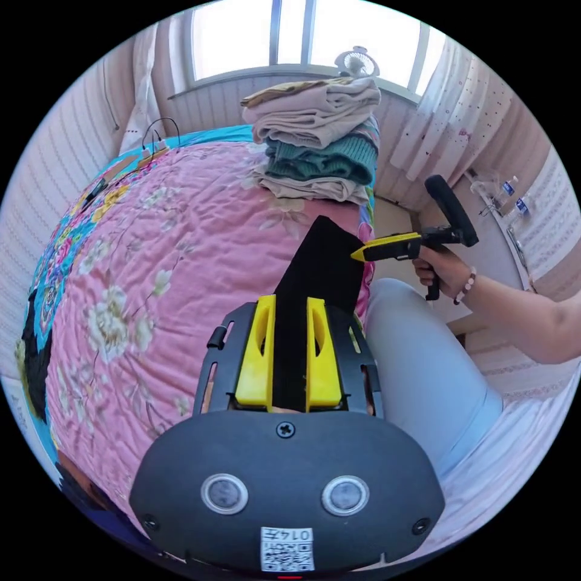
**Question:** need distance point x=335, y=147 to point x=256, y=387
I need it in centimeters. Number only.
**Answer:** 41.1

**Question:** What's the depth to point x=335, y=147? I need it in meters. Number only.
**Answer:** 0.265

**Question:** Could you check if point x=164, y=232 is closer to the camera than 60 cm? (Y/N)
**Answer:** Y

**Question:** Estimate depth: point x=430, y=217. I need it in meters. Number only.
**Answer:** 1.087

